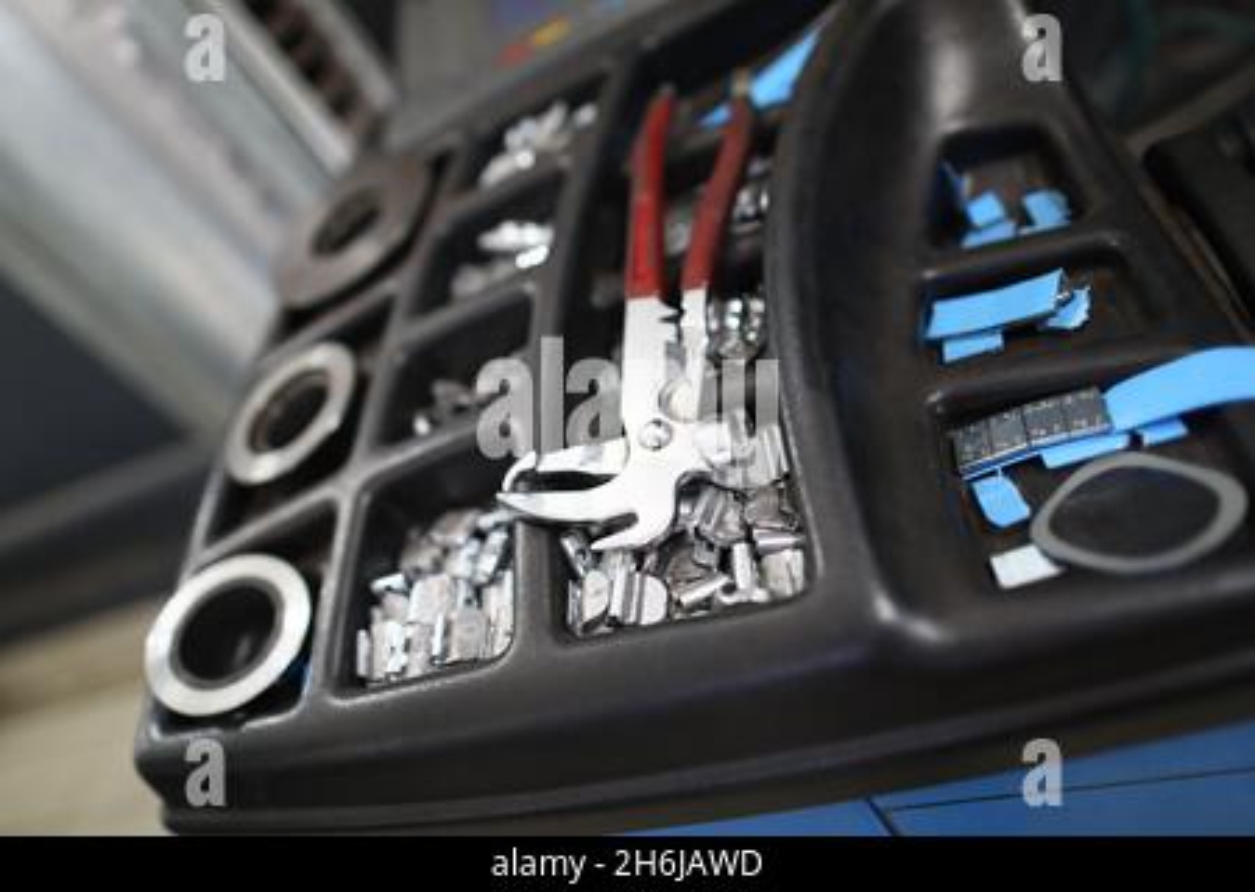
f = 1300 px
How far is the tool handle grip @ <648, 204> from me, looking through this camera? No need to be exact. Tell me briefly. Answer: About 25 inches from the camera.
How far away does the pliers @ <651, 358> sit from the point where this was shot? No need to be exact. Tell me briefly. Answer: Roughly 22 inches.
